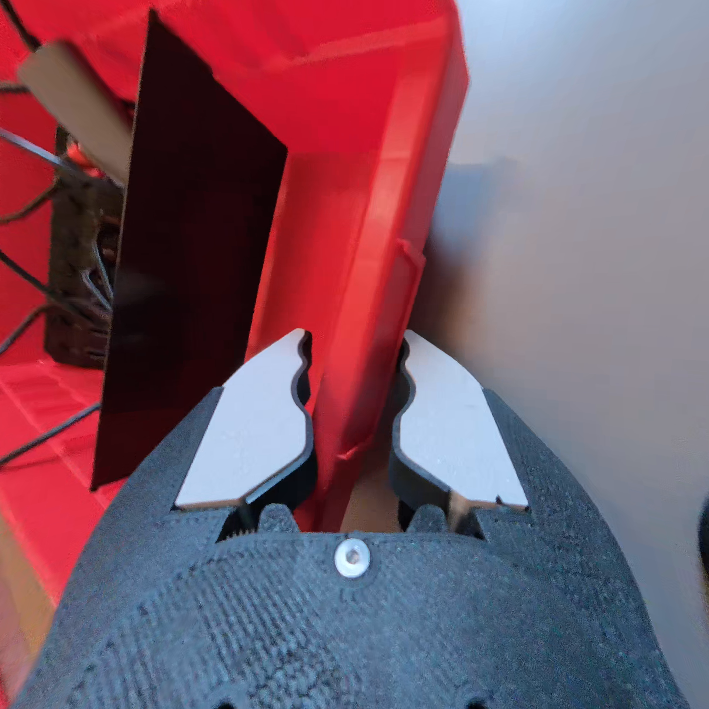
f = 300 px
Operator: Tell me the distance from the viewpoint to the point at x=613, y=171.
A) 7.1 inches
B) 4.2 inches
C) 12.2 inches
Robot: B
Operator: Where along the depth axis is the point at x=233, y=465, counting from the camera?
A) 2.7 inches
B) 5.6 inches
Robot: A
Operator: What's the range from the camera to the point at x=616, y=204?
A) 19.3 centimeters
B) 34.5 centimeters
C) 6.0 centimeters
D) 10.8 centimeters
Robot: D
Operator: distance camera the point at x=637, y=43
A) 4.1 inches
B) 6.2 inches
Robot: A
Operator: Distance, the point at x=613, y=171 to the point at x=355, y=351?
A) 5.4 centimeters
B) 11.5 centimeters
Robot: B
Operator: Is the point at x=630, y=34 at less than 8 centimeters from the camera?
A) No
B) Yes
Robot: A
